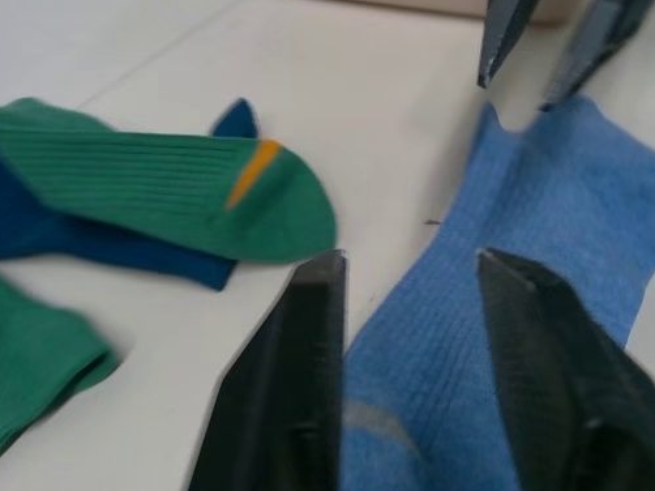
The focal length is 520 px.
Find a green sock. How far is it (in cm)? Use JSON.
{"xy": [231, 197], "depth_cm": 20.8}
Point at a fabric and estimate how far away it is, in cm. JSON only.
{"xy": [565, 193], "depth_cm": 22.3}
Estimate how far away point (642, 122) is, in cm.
26.5
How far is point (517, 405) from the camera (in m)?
0.079
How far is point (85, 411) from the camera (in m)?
0.180
